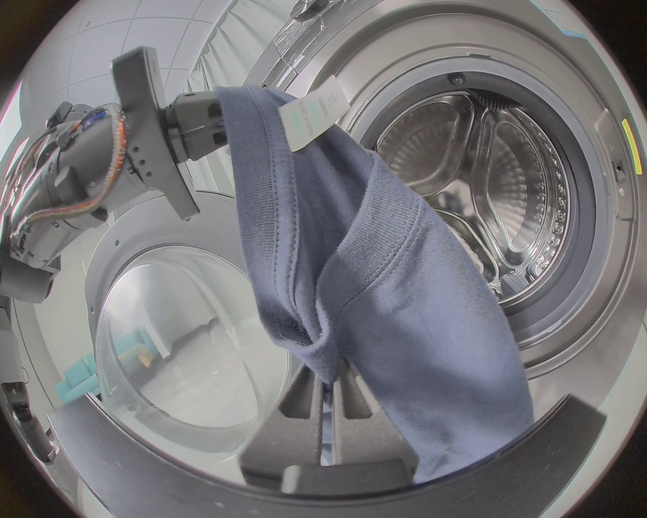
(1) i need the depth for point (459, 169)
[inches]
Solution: Looks like 12.2 inches.
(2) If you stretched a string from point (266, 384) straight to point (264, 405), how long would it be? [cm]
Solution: Roughly 4.3 centimeters in a straight line.
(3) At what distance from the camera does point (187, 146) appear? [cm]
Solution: Close to 7.2 centimeters.
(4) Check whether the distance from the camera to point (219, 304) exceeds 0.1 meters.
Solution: yes
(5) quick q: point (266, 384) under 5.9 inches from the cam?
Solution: no
